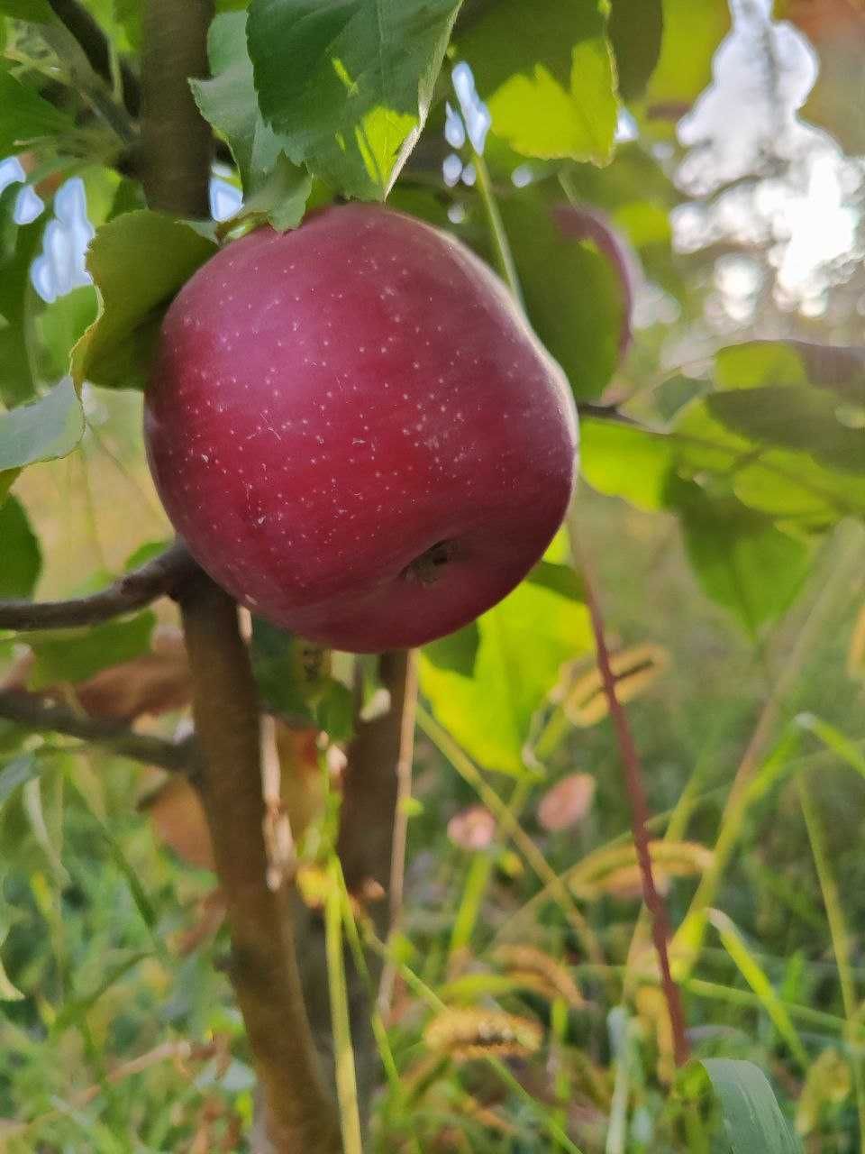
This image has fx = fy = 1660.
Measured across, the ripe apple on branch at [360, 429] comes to 7.8cm.
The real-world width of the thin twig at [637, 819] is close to 0.3cm.
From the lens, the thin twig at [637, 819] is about 36.8cm away.
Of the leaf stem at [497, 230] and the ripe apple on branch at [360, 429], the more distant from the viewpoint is the leaf stem.
